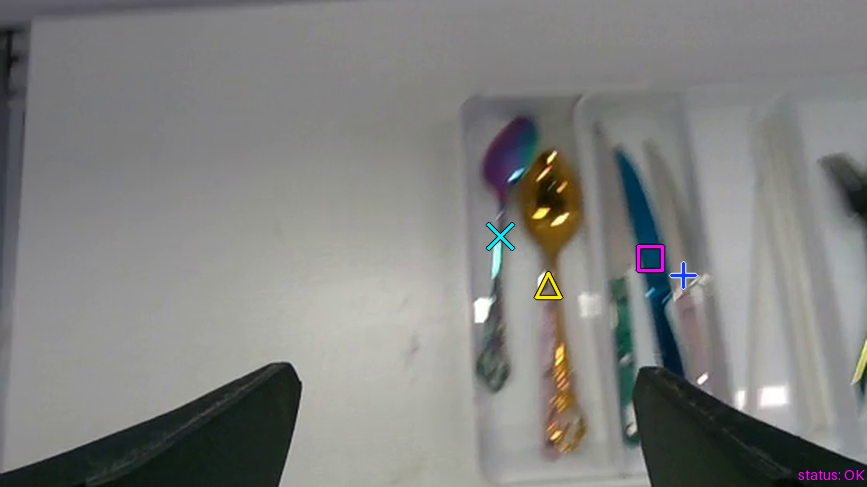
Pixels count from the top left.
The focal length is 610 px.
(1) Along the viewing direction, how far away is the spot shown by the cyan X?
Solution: roughly 16.9in
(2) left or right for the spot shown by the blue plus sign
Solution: right
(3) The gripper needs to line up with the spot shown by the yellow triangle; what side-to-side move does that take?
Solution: right 1.8in
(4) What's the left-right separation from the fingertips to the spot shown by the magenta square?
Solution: right 4.6in
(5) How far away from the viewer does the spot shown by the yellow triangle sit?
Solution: roughly 16.5in
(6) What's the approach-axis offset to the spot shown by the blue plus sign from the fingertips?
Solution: roughly 8.2in
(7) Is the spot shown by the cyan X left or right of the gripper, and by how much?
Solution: right 0.4in
